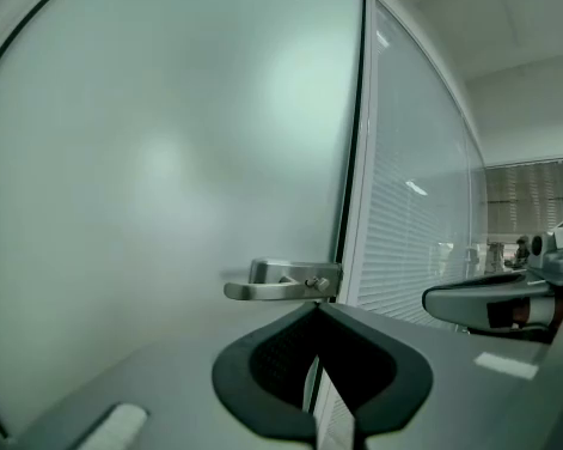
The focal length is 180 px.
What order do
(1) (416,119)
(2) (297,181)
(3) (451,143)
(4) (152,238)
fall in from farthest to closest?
(3) (451,143) > (1) (416,119) > (2) (297,181) > (4) (152,238)

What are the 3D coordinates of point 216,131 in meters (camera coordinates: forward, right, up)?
(0.274, -0.109, 0.151)

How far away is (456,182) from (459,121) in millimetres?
797

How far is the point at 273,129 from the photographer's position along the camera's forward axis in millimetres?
312

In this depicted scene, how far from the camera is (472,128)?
3.630 feet

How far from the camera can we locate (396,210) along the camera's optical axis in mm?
455

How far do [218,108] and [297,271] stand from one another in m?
0.311

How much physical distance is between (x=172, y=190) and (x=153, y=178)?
1.32 inches

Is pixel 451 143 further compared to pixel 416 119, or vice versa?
pixel 451 143

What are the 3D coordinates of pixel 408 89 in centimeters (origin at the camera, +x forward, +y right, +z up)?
(52.7, 50.8, 58.2)

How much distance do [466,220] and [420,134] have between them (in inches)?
35.56

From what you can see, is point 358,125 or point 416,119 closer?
point 358,125

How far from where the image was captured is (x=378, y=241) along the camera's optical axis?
421 millimetres

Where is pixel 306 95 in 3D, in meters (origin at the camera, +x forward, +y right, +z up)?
(0.340, 0.045, 0.284)

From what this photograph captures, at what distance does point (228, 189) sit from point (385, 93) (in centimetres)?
58.8

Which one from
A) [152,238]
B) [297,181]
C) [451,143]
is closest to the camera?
[152,238]

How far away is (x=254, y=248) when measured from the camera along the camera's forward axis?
0.301 m

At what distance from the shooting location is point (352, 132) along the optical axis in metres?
0.389

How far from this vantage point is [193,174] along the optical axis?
26.3 centimetres

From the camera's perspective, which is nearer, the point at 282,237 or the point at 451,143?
the point at 282,237

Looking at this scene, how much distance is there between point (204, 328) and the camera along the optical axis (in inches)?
10.46

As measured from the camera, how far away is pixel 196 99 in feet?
0.846

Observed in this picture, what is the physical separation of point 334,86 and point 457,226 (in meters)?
1.051
